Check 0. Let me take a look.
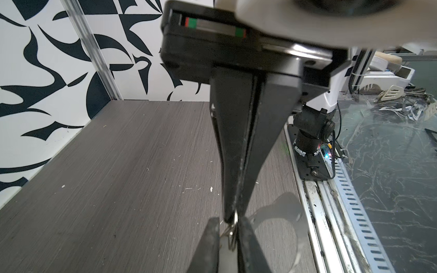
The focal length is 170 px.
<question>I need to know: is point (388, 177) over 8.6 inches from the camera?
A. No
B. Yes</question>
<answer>B.</answer>
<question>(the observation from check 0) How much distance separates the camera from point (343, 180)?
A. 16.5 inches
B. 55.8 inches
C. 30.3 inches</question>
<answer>A.</answer>
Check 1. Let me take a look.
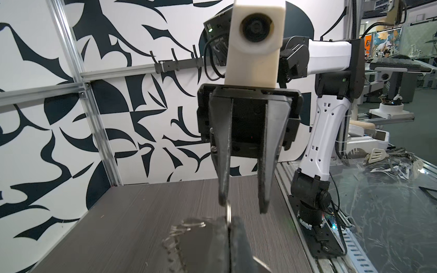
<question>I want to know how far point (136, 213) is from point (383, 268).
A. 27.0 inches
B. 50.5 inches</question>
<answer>A.</answer>
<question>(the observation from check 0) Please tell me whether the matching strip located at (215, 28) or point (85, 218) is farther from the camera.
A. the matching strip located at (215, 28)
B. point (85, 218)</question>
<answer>B.</answer>
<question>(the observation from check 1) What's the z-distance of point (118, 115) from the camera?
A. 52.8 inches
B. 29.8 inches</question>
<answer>B.</answer>
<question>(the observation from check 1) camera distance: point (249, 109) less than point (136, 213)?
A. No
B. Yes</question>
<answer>B.</answer>
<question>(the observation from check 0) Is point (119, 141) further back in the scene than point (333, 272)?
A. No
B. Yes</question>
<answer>B.</answer>
